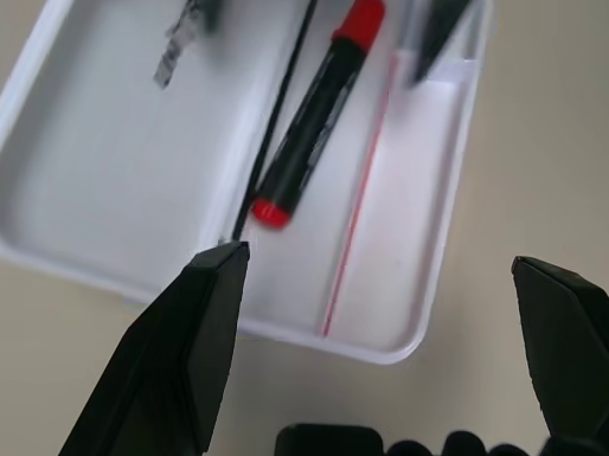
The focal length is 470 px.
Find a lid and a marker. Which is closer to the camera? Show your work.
Lid: at (143, 426), depth: about 7.4 cm
Marker: at (288, 174), depth: about 19.0 cm
Comparison: 7.4 < 19.0
Answer: lid
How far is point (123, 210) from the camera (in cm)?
15.2
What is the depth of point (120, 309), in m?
0.191
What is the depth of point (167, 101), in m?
0.164
